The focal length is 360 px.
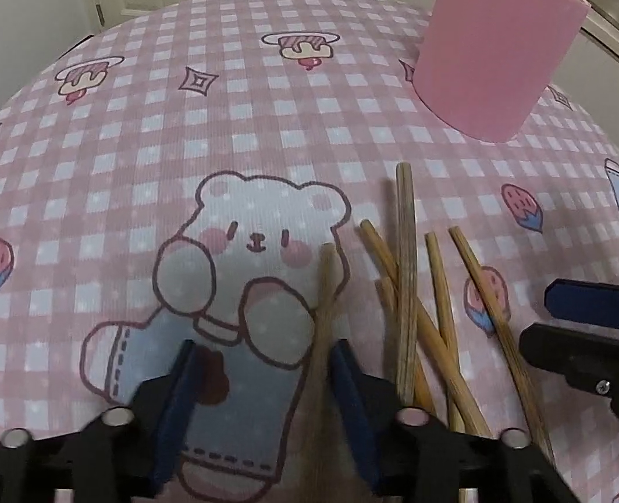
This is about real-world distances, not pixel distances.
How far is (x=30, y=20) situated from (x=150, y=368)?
5.193 feet

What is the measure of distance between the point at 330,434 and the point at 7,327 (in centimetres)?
14.1

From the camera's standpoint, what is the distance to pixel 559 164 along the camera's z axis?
0.20 meters

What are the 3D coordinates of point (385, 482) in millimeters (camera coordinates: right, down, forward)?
(18, 49, 65)

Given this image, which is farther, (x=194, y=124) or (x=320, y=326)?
(x=194, y=124)

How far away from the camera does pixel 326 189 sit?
6.36 inches

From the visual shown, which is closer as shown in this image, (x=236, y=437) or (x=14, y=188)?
(x=236, y=437)

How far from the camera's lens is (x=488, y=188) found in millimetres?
177

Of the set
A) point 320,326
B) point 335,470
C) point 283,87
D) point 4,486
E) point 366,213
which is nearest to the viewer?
point 4,486

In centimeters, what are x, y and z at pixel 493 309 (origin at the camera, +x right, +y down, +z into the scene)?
(8.1, 2.4, 14.1)

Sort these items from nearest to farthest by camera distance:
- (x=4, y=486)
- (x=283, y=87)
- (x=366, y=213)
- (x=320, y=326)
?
(x=4, y=486)
(x=320, y=326)
(x=366, y=213)
(x=283, y=87)

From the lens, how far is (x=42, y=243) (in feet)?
0.43

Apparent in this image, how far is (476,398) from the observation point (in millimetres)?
125

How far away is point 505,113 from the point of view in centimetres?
17.5

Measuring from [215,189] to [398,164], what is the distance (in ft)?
0.28

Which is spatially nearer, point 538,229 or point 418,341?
point 418,341

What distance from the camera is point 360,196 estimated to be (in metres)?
0.16

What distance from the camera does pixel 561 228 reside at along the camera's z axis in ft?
0.57

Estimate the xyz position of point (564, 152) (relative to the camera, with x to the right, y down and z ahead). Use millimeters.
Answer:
(189, -72, 208)

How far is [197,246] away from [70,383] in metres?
0.08

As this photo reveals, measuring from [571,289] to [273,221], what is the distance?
13.3cm

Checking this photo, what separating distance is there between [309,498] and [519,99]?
0.22 metres

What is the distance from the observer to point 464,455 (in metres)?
0.07
